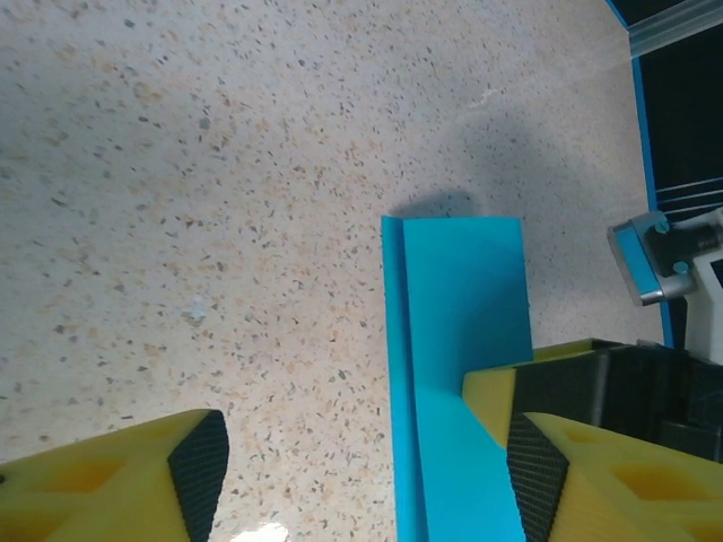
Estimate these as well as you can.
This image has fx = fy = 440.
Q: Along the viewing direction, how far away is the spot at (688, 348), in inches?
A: The spot at (688, 348) sits about 7.6 in away.
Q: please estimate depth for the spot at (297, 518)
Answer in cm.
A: About 17.3 cm from the camera.
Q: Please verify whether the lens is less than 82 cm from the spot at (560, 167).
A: Yes.
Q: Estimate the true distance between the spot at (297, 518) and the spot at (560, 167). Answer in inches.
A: About 14.5 in.
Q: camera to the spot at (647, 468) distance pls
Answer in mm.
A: Around 69 mm.
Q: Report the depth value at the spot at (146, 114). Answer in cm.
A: 15.0 cm.
